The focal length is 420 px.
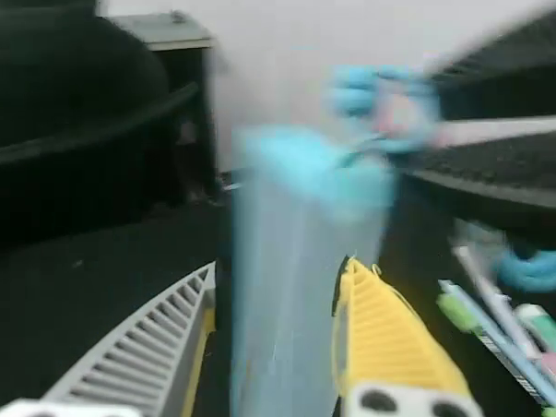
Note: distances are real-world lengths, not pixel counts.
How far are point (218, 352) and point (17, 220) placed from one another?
300mm

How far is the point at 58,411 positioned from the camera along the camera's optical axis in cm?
6.9

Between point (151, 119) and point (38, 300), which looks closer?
point (38, 300)

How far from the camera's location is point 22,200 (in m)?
0.471

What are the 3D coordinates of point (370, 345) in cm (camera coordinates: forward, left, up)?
(10.6, -2.3, -3.4)

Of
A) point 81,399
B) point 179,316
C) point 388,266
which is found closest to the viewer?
point 81,399

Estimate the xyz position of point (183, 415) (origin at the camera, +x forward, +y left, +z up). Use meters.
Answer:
(0.093, 0.021, -0.046)

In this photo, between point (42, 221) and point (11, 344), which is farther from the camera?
point (42, 221)

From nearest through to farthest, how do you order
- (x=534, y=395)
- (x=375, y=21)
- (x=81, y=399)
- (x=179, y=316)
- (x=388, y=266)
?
(x=81, y=399) → (x=179, y=316) → (x=534, y=395) → (x=388, y=266) → (x=375, y=21)

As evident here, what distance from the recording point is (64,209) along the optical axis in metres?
0.507

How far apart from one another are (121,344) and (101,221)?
1.650 ft

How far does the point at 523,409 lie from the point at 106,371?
1.107 feet

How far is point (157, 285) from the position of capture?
0.423m

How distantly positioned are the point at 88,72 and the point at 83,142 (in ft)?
0.279

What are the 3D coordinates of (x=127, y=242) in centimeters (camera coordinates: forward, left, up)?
(48.2, 17.4, -3.9)

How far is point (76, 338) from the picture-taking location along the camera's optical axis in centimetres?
36.6

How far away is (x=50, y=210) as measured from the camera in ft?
1.626

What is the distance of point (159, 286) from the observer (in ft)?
1.382

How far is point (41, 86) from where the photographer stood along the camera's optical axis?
0.468 meters

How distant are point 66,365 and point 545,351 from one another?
399 millimetres

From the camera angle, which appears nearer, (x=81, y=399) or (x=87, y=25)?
(x=81, y=399)

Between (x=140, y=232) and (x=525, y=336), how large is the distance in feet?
1.329

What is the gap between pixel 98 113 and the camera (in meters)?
0.518
